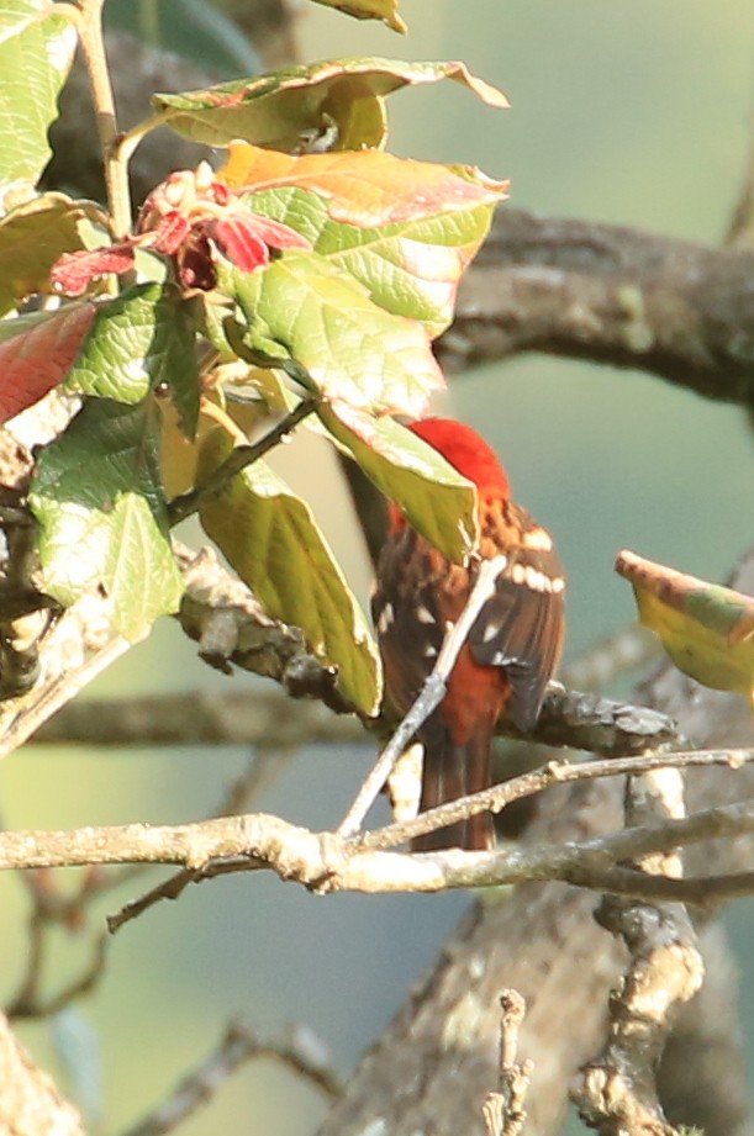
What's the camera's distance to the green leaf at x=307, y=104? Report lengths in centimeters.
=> That's 85.1 cm.
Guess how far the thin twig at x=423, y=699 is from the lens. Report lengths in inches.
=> Somewhere near 36.6 in.
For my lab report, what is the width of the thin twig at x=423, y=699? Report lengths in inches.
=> 0.3 in
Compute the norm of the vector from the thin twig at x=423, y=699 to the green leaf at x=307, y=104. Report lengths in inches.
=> Close to 9.1 in.
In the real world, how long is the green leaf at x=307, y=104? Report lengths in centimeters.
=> I'd put the green leaf at x=307, y=104 at 11.7 cm.
